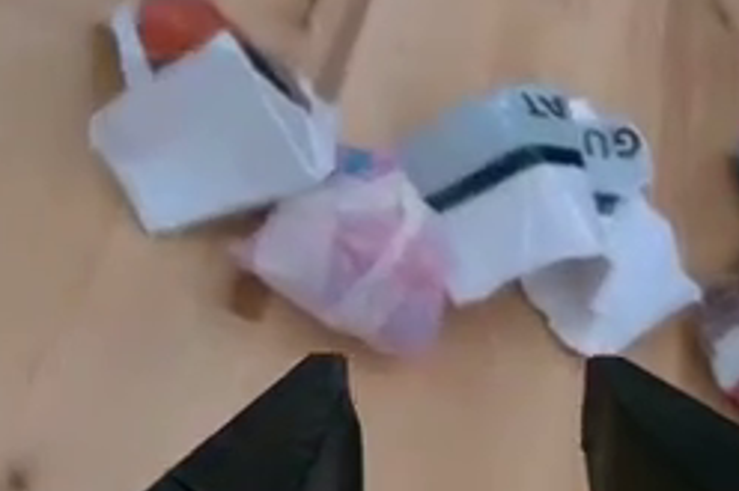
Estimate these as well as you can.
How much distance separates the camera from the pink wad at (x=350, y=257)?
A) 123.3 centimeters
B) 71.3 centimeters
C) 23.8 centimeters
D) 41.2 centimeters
C
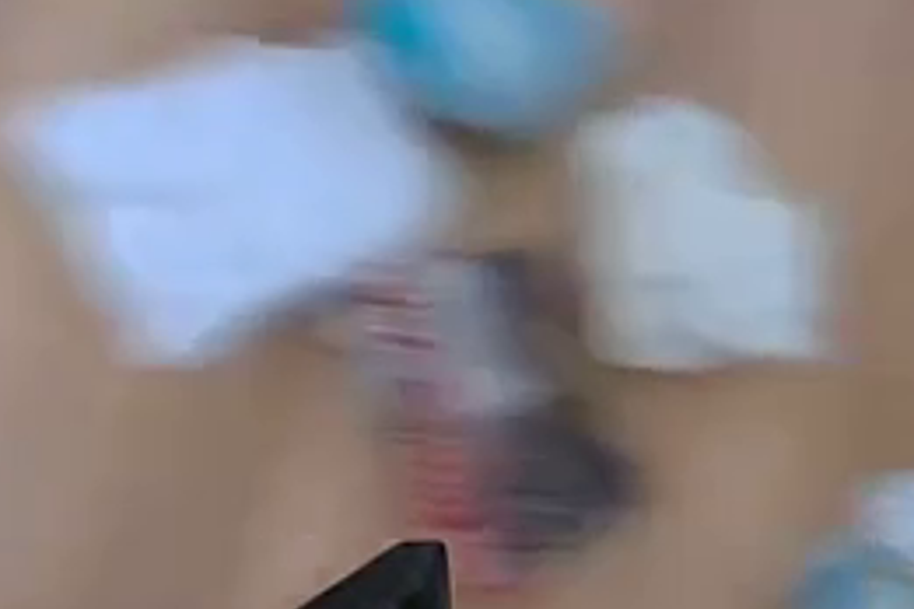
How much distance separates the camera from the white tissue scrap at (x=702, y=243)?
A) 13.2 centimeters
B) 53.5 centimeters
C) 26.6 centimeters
C
